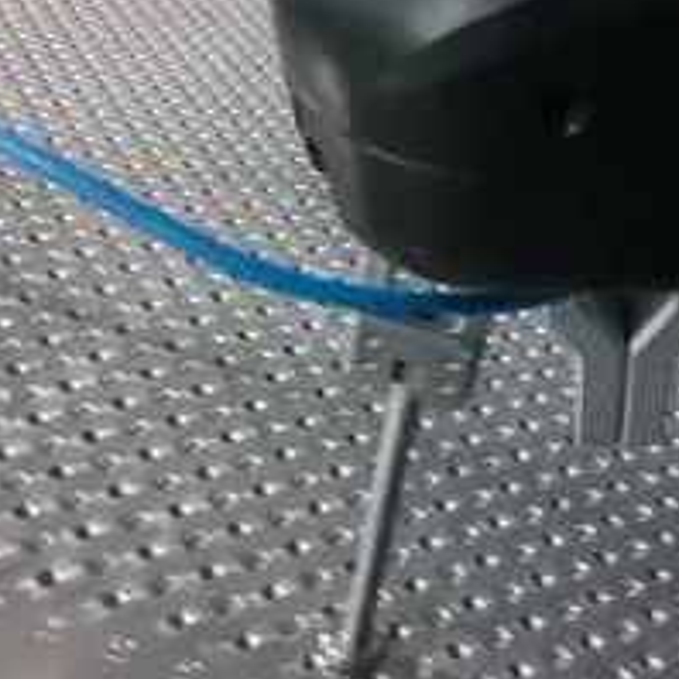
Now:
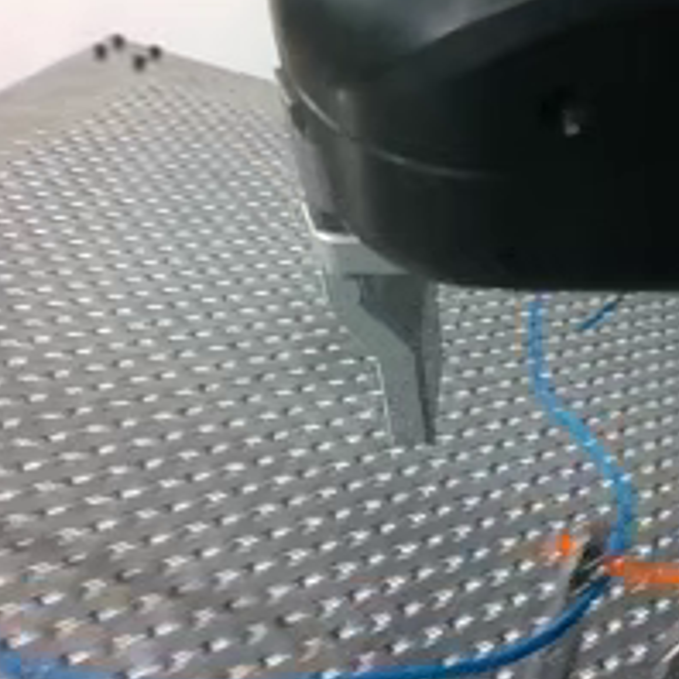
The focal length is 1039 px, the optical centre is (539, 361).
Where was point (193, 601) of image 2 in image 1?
[133, 341]
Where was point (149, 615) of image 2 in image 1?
[89, 347]
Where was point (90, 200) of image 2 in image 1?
[86, 25]
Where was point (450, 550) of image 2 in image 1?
hidden
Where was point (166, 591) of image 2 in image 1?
[108, 331]
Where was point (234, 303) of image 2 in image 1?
[211, 117]
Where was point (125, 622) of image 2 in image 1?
[66, 350]
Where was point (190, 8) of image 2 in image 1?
out of view
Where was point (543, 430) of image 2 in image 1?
hidden
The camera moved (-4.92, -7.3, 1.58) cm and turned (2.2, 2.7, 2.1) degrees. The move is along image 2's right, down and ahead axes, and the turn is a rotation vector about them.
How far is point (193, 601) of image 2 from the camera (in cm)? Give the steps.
Same point in image 1: (133, 341)
Lens distortion: small
Corrected for the turn = (133, 341) rotated by (-2.2, -2.7, -2.1) degrees = (76, 397)
Parallax in y = 397 - 601 = -204 px
Pixels from centre = 397 - 361 = 36 px
Depth = (focal length * move down - pixels from centre * move ahead) / parallax = (1039 * (-7.3) - 36 * 1.58) / (-204) = (-7584.7 - 56.88) / (-204) = -7641.58 / (-204) = 37.5 cm
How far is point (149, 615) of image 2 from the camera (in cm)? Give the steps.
Same point in image 1: (89, 347)
Lens distortion: small
Corrected for the turn = (89, 347) rotated by (-2.2, -2.7, -2.1) degrees = (30, 405)
Parallax in y = 405 - 615 = -210 px
Pixels from centre = 405 - 361 = 44 px
Depth = (focal length * move down - pixels from centre * move ahead) / parallax = (1039 * (-7.3) - 44 * 1.58) / (-210) = (-7584.7 - 69.52) / (-210) = -7654.22 / (-210) = 36.4 cm
